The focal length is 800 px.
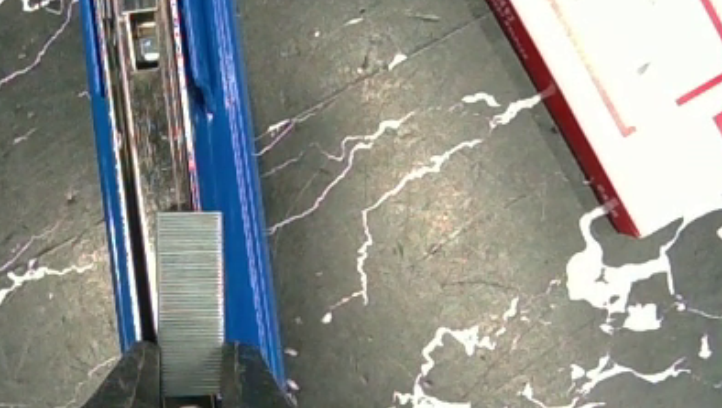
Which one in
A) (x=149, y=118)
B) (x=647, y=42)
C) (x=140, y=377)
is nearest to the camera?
(x=140, y=377)

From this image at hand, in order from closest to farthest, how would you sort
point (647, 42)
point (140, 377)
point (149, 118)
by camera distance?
1. point (140, 377)
2. point (149, 118)
3. point (647, 42)

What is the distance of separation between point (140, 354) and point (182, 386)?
0.017 meters

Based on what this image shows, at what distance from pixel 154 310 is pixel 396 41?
79 mm

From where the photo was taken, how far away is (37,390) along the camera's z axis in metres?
0.178

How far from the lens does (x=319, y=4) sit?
17.7 centimetres

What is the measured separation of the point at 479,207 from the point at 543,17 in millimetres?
42

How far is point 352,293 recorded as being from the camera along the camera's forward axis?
0.597ft

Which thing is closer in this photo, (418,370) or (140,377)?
(140,377)

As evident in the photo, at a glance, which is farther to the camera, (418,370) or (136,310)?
(418,370)

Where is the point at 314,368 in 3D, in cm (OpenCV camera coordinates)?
(-1.1, 3.8, 18.2)

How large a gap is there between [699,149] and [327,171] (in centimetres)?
7.5

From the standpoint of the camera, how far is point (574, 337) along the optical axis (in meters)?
0.186

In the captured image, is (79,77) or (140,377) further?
(79,77)

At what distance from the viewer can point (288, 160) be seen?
0.179 m

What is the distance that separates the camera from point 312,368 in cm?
18.2

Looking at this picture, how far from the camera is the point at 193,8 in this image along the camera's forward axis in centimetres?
15.0

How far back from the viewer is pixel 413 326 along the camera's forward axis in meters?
0.183

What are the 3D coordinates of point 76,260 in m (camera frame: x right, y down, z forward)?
(-0.066, 0.013, 0.177)

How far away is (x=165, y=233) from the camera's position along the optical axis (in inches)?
5.59

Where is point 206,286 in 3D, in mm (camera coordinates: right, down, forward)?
(-29, 15, 143)

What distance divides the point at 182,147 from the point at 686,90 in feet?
0.333

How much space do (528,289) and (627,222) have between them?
2.5cm
